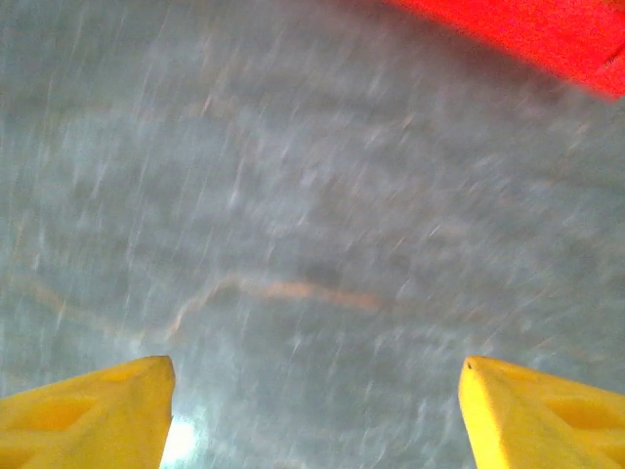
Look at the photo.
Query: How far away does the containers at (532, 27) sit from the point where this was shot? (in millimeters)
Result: 163
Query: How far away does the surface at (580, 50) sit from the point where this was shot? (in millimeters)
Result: 161
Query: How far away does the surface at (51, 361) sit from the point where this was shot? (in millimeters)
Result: 191
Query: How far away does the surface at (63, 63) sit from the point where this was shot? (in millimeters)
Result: 208
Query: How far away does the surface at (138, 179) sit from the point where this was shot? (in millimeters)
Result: 200
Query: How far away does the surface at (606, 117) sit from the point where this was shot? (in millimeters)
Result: 195
